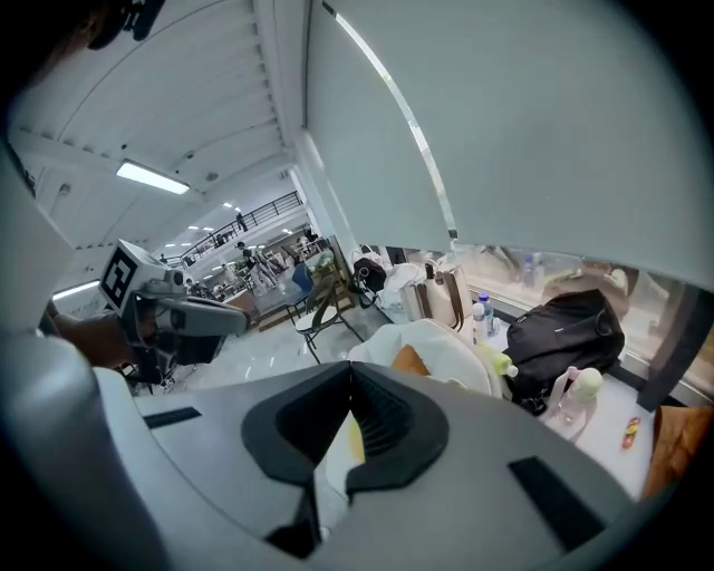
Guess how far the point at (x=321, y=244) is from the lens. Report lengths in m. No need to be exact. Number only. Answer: 3.62
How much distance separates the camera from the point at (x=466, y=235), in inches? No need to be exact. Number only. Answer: 23
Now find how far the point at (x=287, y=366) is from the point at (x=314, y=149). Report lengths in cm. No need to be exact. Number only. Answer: 271
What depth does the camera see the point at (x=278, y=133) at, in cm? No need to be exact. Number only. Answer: 207
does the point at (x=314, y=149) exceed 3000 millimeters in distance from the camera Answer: No.
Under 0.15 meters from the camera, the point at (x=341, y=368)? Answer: Yes.
